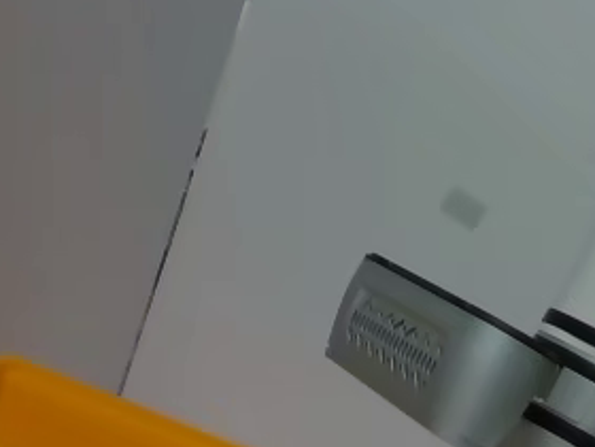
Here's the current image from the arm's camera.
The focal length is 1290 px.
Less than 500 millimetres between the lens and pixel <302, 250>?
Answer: no
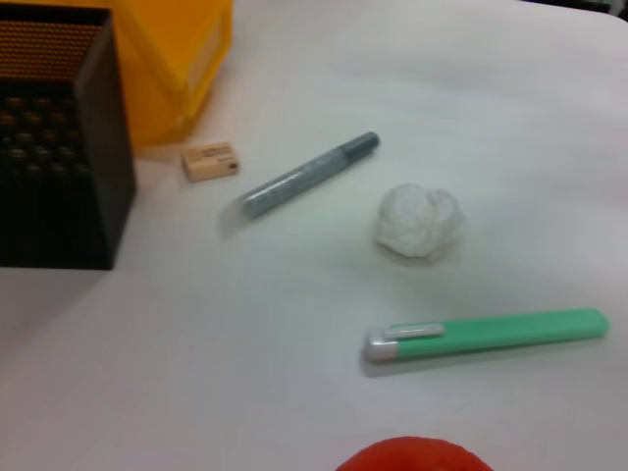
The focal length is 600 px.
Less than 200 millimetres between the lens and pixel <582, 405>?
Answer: no
